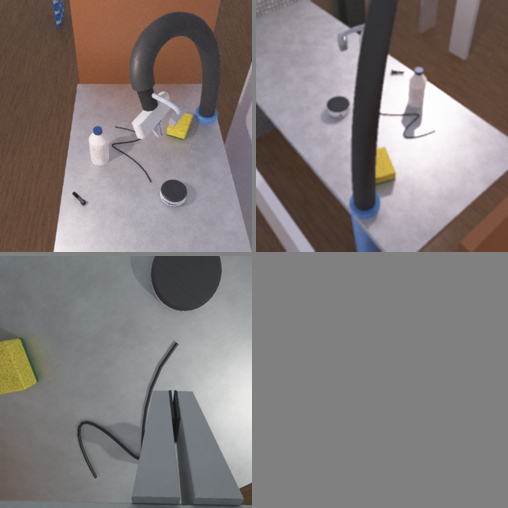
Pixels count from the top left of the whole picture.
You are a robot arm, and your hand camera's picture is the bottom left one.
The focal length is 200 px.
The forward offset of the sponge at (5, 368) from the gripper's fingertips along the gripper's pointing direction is 0.157 m.
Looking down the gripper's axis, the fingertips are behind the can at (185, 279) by 0.199 m.
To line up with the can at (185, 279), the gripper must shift right.
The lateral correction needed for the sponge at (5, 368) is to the left.
